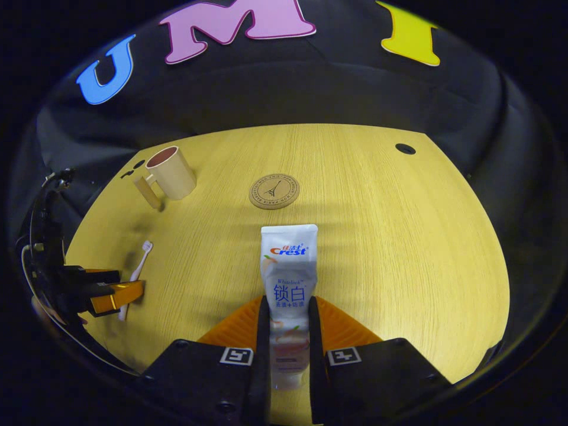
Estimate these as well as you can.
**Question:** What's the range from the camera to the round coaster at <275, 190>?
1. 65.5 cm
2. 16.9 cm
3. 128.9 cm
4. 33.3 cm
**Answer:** 4

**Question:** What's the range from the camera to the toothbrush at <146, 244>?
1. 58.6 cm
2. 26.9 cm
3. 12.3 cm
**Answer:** 2

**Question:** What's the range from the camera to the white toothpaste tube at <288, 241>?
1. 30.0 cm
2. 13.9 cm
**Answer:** 2

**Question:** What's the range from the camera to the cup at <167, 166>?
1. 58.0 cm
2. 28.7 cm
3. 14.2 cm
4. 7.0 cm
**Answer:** 2

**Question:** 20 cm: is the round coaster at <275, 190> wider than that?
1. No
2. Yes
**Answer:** 1

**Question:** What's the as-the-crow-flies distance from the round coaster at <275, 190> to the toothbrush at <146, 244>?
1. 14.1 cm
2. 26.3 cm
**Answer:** 2

